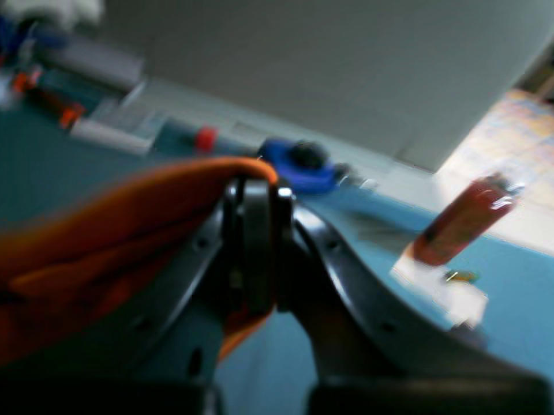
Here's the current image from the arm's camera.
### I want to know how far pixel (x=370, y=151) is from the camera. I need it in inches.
28.3

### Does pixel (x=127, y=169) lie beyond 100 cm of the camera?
No.

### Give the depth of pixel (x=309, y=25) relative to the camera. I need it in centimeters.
55.1

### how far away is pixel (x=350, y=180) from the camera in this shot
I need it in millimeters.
616

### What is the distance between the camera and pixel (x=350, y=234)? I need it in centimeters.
52.6

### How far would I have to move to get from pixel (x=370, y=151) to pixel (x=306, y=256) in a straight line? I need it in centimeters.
68.0

